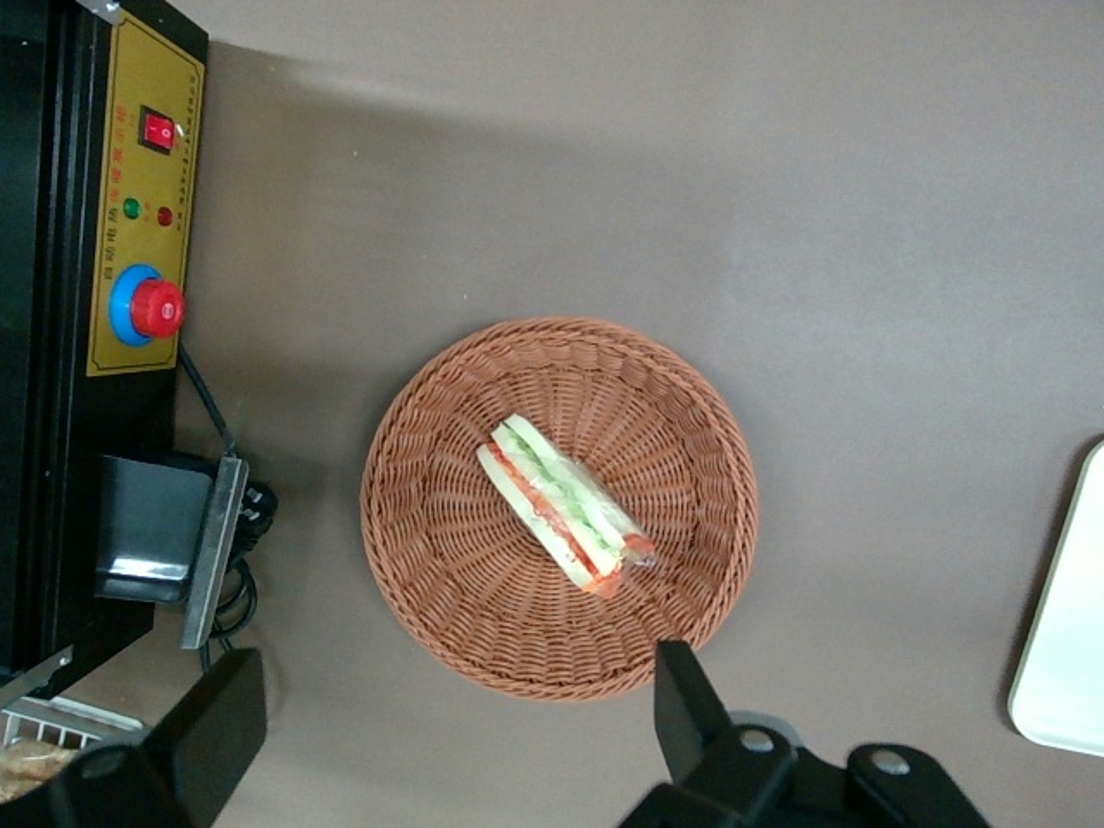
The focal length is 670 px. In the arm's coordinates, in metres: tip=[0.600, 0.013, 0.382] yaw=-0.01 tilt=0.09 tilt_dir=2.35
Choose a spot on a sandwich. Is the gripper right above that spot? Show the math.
Sandwich: at (568, 504)
Where the gripper would land: (568, 442)
Error right in the image ~ 0.003 m
Error up in the image ~ -0.031 m
Image right, in the arm's axes = (cos(yaw), sin(yaw)) = (cos(-0.01), sin(-0.01)) = (1.000, -0.010)
Image up, in the arm's axes = (-sin(yaw), cos(yaw)) = (0.010, 1.000)
Move = error right * image right + error up * image up = 0.003 * (1.000, -0.010) + (-0.031) * (0.010, 1.000) = (0.003, -0.031) m
Goal = tip + move = (0.600, 0.013) + (0.003, -0.031) = (0.603, -0.018) m
Distance to move = sqrt(0.003**2 + (-0.031)**2) = 0.031 m
Lined up (within 0.02 m)? 0.031 >= 0.02, so no
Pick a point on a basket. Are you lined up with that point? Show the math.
Basket: at (451, 595)
Where the gripper would land: (568, 442)
Error right in the image ~ -0.096 m
Error up in the image ~ -0.126 m
Image right, in the arm's axes = (cos(yaw), sin(yaw)) = (cos(-0.01), sin(-0.01)) = (1.000, -0.010)
Image up, in the arm's axes = (-sin(yaw), cos(yaw)) = (0.010, 1.000)
Move = error right * image right + error up * image up = -0.096 * (1.000, -0.010) + (-0.126) * (0.010, 1.000) = (-0.097, -0.125) m
Goal = tip + move = (0.600, 0.013) + (-0.097, -0.125) = (0.503, -0.112) m
Distance to move = sqrt((-0.097)**2 + (-0.125)**2) = 0.158 m
Lined up (within 0.02 m)? 0.158 >= 0.02, so no
